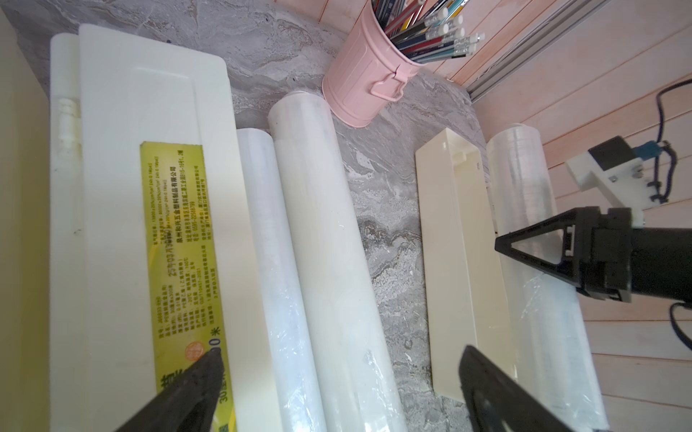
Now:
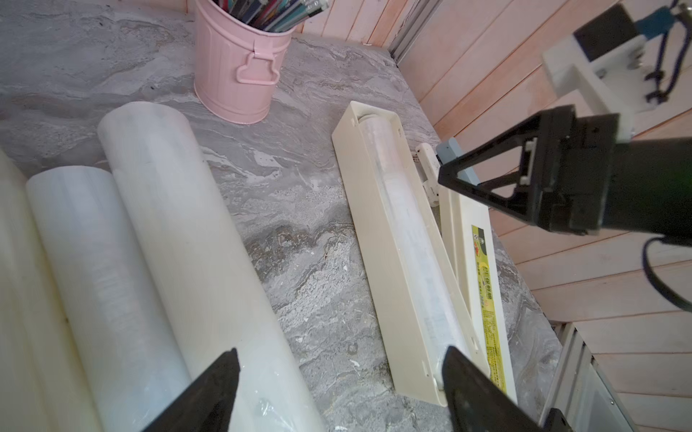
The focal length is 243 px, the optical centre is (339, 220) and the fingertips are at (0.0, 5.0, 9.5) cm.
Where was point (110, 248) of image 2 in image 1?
[273, 199]
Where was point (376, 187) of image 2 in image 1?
[456, 209]
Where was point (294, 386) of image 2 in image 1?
[384, 351]
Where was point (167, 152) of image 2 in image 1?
[320, 137]
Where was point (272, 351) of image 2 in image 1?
[373, 317]
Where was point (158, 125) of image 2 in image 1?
[315, 114]
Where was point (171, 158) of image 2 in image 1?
[322, 142]
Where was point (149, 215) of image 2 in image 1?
[301, 182]
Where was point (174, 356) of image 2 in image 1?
[300, 296]
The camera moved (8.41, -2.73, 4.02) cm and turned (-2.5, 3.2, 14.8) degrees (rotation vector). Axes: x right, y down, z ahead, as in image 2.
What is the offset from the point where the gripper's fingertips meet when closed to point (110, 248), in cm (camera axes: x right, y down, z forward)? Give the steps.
In image 1: (273, 199)
Lens distortion: small
Corrected for the turn = (273, 199) rotated by (2.5, -3.2, -14.8) degrees = (253, 208)
Shift in x = 253 − 110 = 143 px
Pixels from centre = 253 − 339 = -86 px
Depth = (focal length × move right − pixels from centre × move ahead) ÷ shift = (243 × 8.41 − (-86) × 4.02) ÷ 143 = (2043.63 − (-345.72)) ÷ 143 = 2389.35 ÷ 143 = 16.7 cm
Right of the camera = (x − centre x) × depth ÷ focal length = (110 − 339) × 16.7 ÷ 243 = -15.7 cm
Down from the camera = (y − centre y) × depth ÷ focal length = (248 − 220) × 16.7 ÷ 243 = 1.9 cm
Offset = (right, down, depth) − fingertips = (-15.7, 1.9, 16.7) − (0.0, 5.0, 9.5) = (-15.7, -3.1, 7.2) cm
Would the fingertips close on that exact spot? no
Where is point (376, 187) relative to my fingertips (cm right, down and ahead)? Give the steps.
In image 1: (456, 209)
Lens distortion: small
Corrected for the turn = (456, 209) rotated by (2.5, -3.2, -14.8) degrees = (433, 172)
Shift in x = 433 − 376 = 57 px
Pixels from centre = 433 − 339 = 94 px
Depth = (focal length × move right − pixels from centre × move ahead) ÷ shift = (243 × 8.41 − 94 × 4.02) ÷ 57 = (2043.63 − 377.88) ÷ 57 = 1665.75 ÷ 57 = 29.2 cm
Right of the camera ≈ 4.4 cm
Down from the camera ≈ -3.7 cm
Offset = (right, down, depth) − fingertips = (4.4, -3.7, 29.2) − (0.0, 5.0, 9.5) = (4.4, -8.7, 19.7) cm
Would the fingertips close on that exact spot? no
